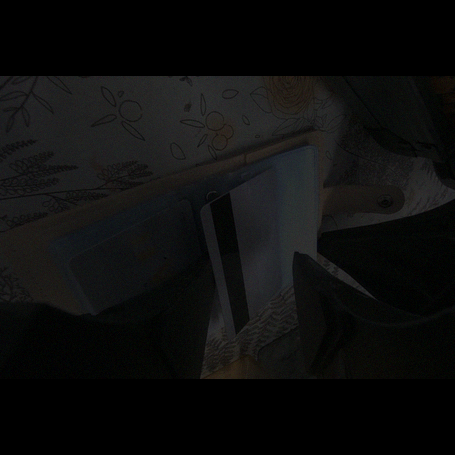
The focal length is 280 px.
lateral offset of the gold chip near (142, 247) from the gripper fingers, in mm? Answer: 46 millimeters to the left
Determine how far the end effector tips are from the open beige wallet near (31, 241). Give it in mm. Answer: About 94 millimeters
